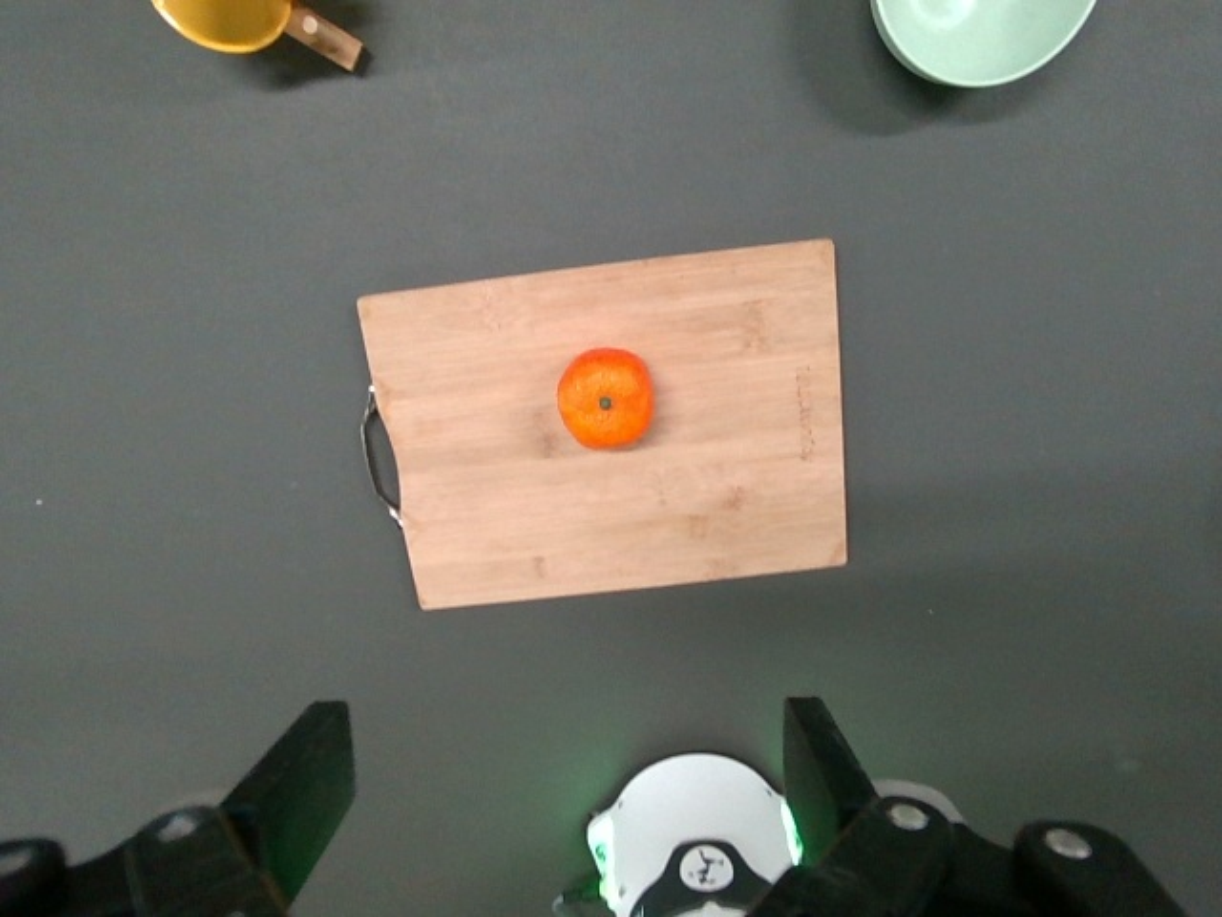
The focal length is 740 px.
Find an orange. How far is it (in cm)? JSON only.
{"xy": [604, 392], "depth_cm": 47.1}
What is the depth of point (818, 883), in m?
0.085
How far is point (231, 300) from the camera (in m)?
0.525
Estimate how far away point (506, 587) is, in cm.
56.8
